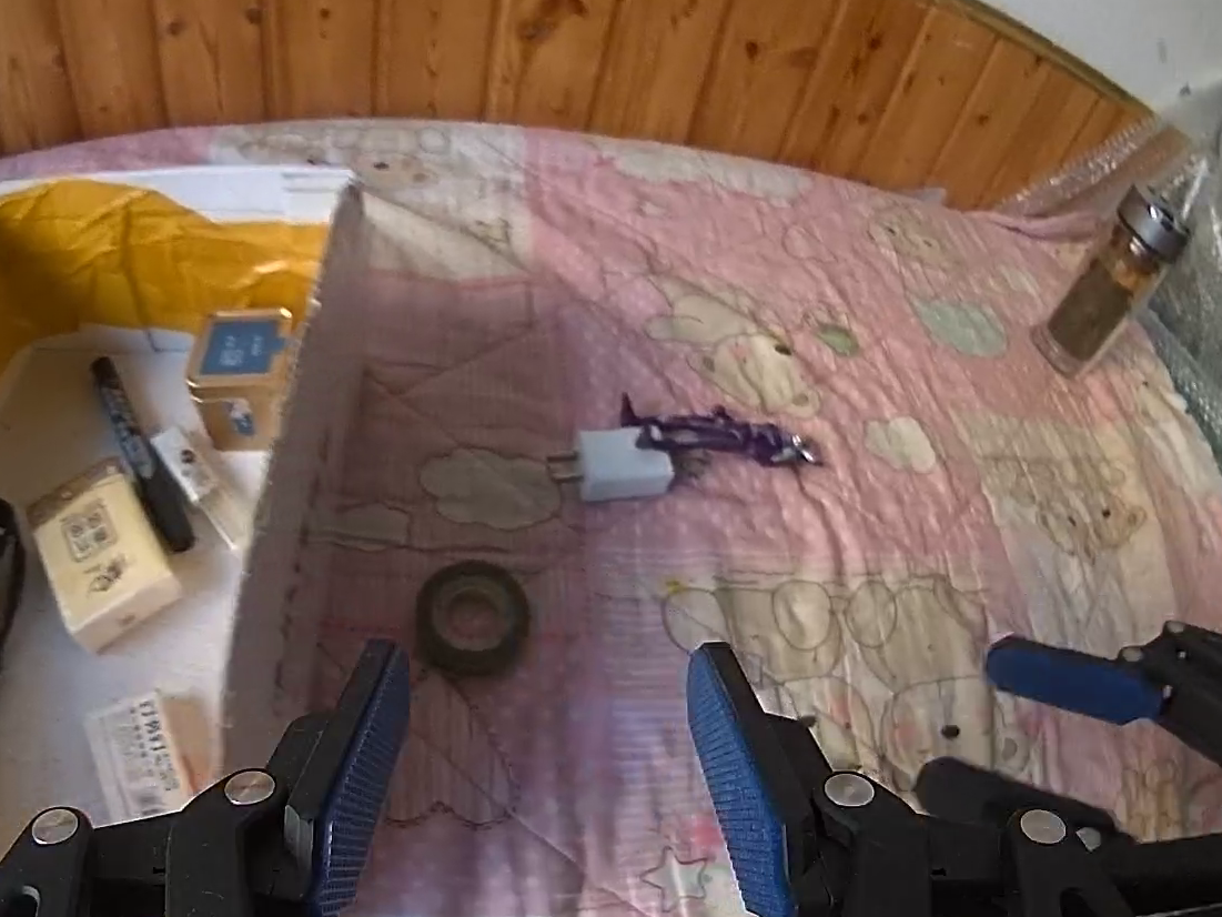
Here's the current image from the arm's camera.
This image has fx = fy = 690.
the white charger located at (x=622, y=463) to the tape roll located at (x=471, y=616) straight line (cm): 10
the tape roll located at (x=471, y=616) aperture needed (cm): 5
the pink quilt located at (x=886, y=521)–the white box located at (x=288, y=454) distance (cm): 31
